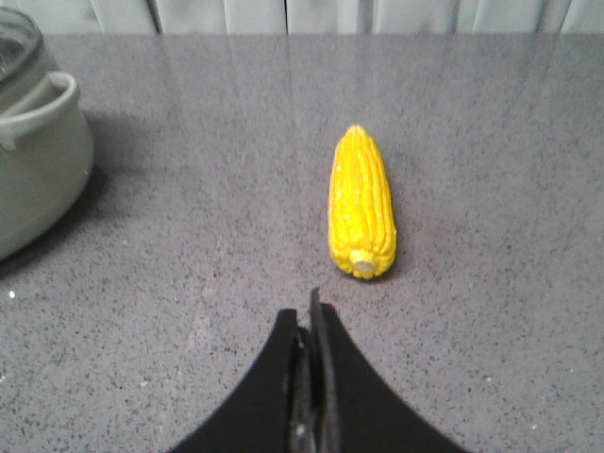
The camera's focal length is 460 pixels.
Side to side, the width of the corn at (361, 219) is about 0.047 metres.
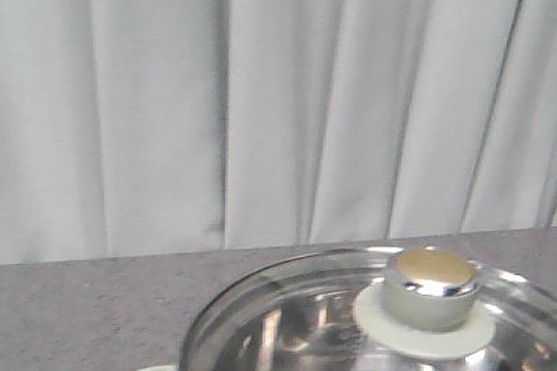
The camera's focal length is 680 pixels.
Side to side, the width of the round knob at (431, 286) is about 0.042 metres.
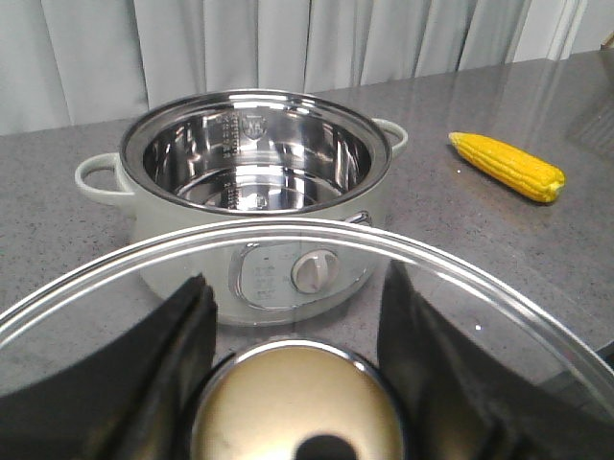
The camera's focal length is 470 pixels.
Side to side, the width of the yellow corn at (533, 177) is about 0.047 metres.
